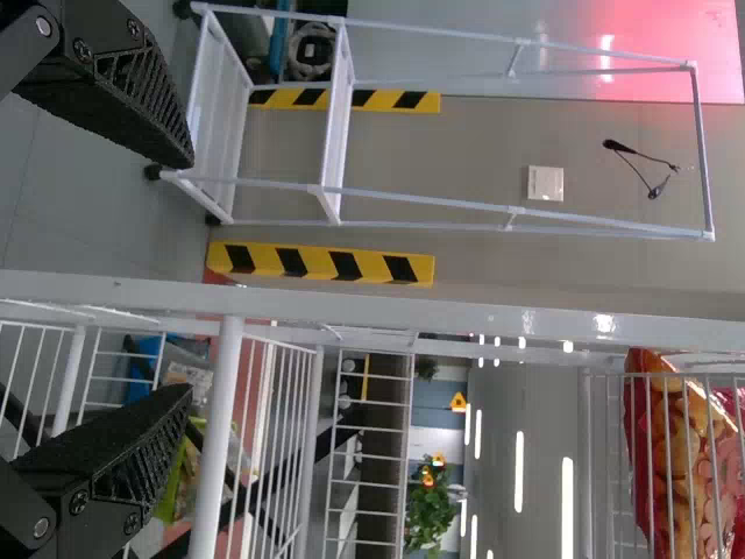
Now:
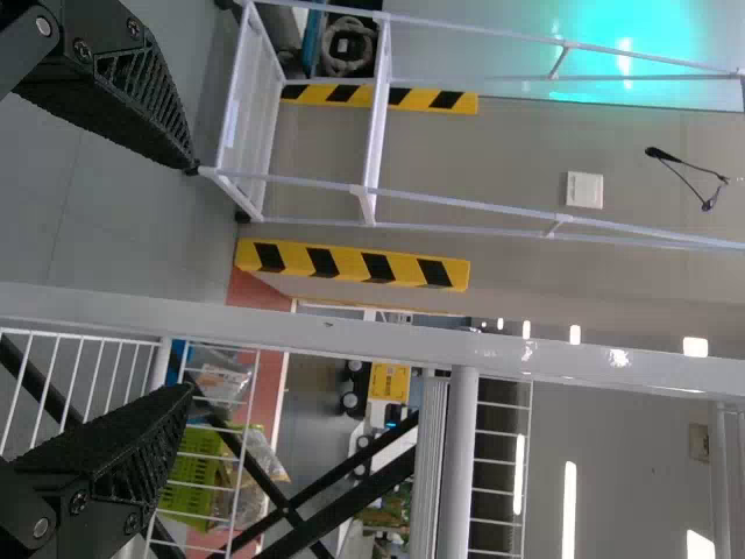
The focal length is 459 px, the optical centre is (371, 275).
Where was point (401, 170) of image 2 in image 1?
[367, 170]
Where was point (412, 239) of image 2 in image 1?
[380, 237]
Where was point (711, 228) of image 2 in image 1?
[663, 217]
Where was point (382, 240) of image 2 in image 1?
[348, 238]
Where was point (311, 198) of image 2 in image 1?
[279, 200]
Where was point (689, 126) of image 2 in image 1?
[643, 119]
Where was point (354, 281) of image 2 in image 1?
[323, 279]
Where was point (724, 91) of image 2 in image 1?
[677, 83]
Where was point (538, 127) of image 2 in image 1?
[499, 124]
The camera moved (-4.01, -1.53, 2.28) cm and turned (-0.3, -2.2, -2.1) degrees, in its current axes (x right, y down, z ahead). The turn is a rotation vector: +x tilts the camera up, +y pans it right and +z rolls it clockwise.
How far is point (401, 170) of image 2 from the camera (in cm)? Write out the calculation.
In image 1: (367, 170)
Lens distortion: small
With the camera's turn undone = (367, 170) rotated by (0.3, 2.2, 2.1) degrees = (389, 168)
Parallax in x = 389 - 401 = -12 px
Pixels from centre = 389 - 371 = 18 px
Depth = (focal length * move right - pixels from centre * move ahead) / parallax = (459 * (-4.01) - 18 * 2.28) / (-12) = (-1840.59 - 41.04) / (-12) = -1881.63 / (-12) = 156.8 cm
